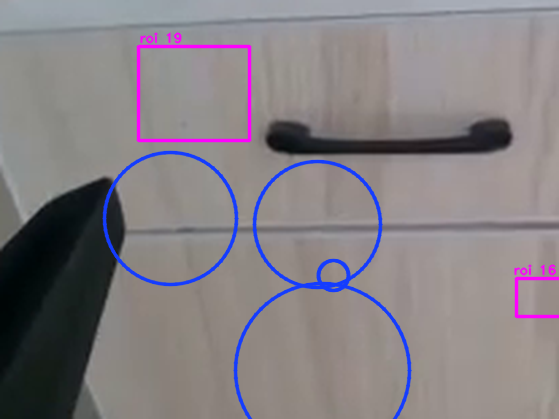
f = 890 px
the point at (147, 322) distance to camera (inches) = 23
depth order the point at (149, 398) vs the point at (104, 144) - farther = point at (149, 398)
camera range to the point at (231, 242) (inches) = 21
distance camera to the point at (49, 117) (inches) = 20
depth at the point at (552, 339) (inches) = 22
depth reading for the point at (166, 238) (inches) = 21
